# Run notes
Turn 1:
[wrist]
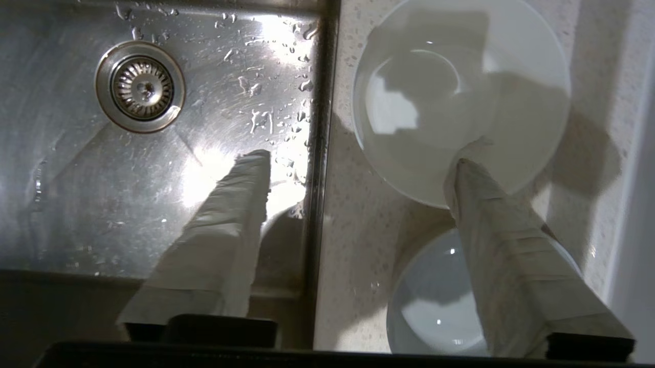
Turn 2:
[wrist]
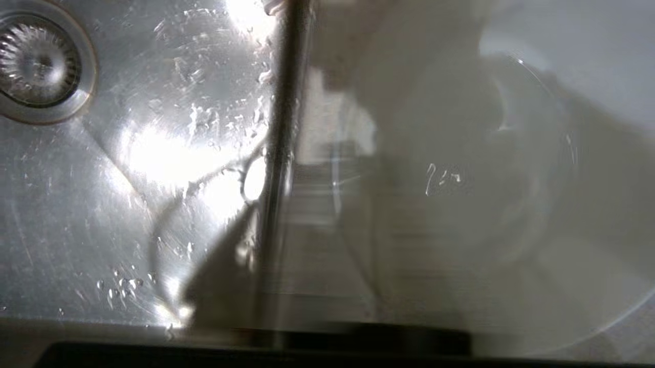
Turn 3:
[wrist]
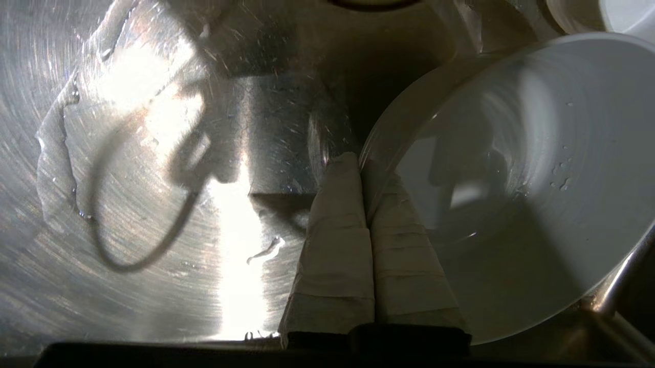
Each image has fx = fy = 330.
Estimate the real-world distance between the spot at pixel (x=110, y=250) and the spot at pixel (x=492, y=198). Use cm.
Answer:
Roughly 21 centimeters in a straight line.
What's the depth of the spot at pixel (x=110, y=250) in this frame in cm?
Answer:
About 18 centimeters from the camera.
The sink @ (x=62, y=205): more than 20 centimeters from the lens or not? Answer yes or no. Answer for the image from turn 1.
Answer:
yes
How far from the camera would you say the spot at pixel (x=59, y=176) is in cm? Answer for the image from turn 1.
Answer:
I'd say 45 centimeters.
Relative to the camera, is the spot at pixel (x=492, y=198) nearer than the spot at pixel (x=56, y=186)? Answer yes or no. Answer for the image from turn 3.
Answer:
no
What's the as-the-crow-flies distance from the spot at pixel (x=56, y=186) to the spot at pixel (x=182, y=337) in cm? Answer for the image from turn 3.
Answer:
I'd say 12 centimeters.
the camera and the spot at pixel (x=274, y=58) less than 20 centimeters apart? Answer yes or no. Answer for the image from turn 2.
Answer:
no
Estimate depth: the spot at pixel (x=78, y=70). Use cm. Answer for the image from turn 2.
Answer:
Looks like 33 centimeters.
